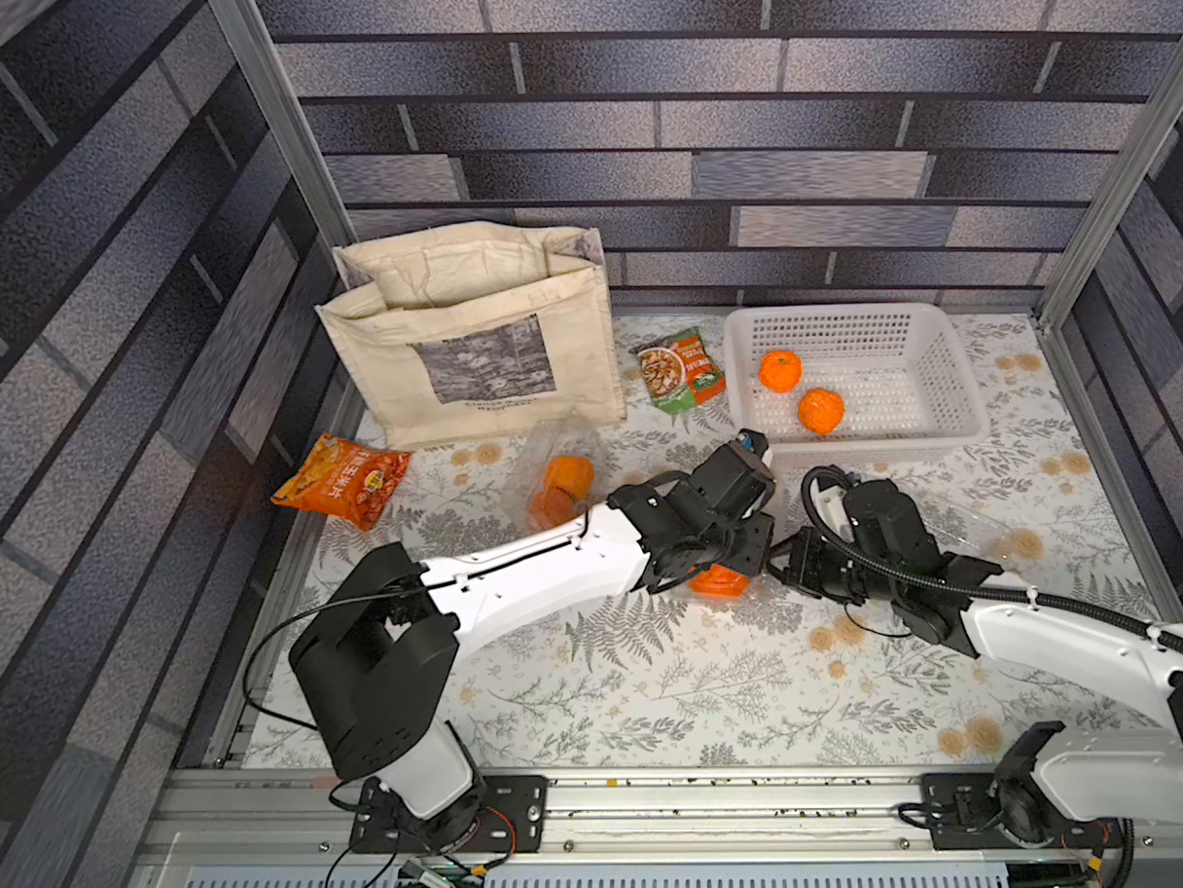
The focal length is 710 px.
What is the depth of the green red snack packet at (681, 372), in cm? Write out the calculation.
Actual size: about 12.6 cm
Edge pixels: (664, 339), (698, 406)
Size in the image = sqrt((698 - 664)^2 + (406 - 339)^2) = 75 px
Depth = focal length * actual size / size in the image = 710 * 12.6 / 75 = 119.3 cm
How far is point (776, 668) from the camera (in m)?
0.858
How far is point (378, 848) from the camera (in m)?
0.734
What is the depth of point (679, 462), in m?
1.046
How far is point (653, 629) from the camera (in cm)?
88.8
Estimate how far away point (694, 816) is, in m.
0.770
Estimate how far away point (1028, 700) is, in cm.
83.2
